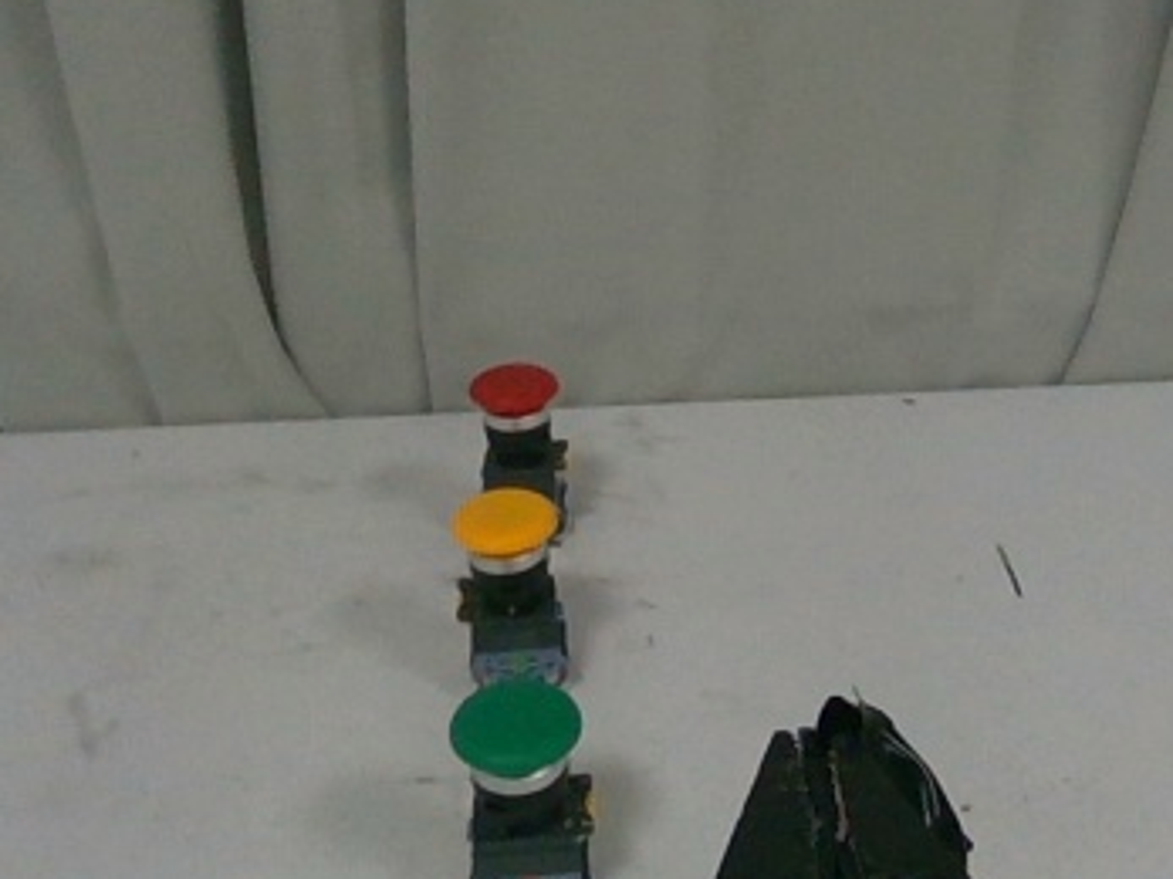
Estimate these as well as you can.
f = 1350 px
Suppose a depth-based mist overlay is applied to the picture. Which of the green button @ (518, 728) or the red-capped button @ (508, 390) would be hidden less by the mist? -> the green button
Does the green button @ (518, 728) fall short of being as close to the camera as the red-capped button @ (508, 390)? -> no
